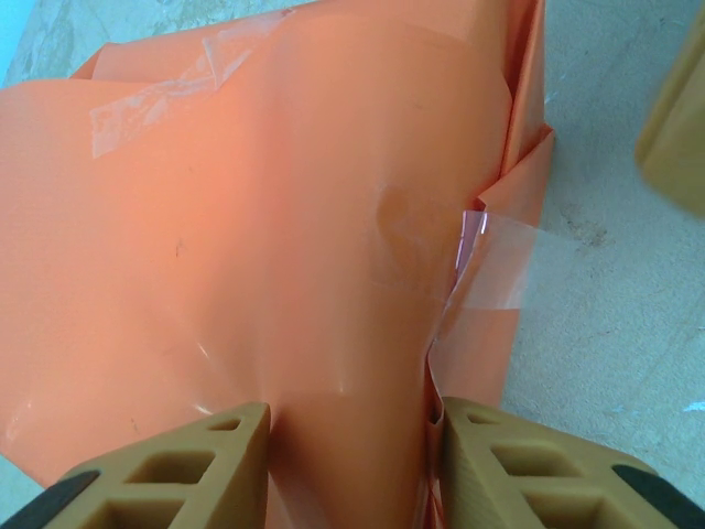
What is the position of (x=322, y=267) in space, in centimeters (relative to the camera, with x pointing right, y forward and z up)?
(-0.5, 8.1, -0.1)

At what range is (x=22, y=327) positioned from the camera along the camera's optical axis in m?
0.140

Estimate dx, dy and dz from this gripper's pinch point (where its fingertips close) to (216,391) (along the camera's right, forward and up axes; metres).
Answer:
(-0.032, 0.008, 0.003)

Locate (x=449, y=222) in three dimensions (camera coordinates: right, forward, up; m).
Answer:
(0.019, 0.079, 0.007)

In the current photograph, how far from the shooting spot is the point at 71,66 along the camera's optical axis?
1.111 ft

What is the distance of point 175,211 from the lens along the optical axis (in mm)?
115

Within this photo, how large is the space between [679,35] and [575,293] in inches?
3.30

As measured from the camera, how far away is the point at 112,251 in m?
0.125

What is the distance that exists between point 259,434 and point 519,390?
89 millimetres

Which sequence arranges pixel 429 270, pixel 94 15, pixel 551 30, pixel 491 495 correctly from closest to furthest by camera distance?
pixel 491 495 < pixel 429 270 < pixel 551 30 < pixel 94 15

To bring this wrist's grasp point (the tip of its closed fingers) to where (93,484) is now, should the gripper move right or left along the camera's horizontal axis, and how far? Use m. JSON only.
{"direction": "left", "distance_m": 0.038}

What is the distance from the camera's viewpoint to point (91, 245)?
0.424 feet

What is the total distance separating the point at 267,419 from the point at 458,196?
0.185ft

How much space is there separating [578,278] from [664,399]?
0.127ft

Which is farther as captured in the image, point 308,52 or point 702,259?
point 702,259

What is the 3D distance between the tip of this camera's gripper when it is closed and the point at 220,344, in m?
0.035

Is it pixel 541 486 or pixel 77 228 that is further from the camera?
pixel 77 228

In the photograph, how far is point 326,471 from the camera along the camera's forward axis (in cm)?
7.8

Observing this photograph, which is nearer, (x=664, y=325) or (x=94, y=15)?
(x=664, y=325)

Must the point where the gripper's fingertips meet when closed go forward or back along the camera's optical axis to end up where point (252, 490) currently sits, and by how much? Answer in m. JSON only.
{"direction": "back", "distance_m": 0.020}

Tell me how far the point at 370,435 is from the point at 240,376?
37 millimetres

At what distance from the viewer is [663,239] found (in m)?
0.121

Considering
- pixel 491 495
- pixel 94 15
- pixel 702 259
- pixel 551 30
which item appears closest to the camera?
pixel 491 495

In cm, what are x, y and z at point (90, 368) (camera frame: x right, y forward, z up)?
(-7.5, 12.4, -3.1)

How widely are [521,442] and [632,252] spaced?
83mm

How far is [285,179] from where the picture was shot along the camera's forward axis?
9.1cm

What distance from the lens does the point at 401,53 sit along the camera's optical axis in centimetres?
8.0
